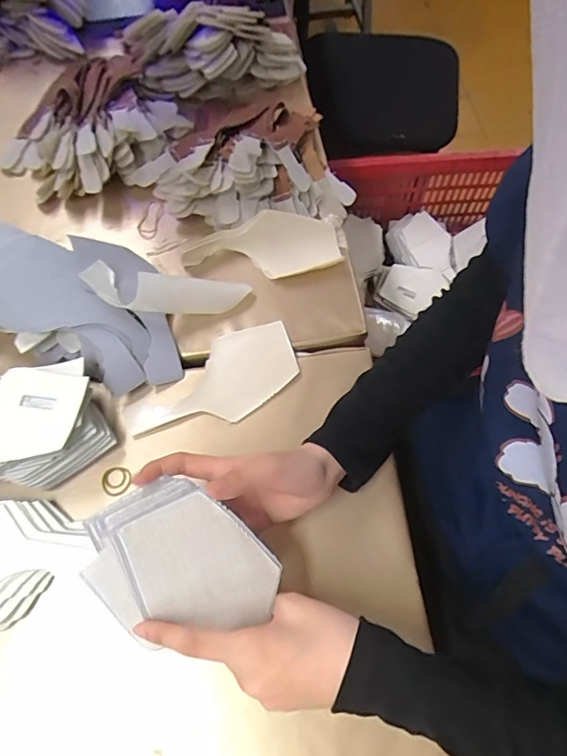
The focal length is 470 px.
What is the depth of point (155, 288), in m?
0.47
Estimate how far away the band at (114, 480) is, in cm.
44.5
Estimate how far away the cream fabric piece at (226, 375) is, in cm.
48.0
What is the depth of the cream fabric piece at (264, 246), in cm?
52.3
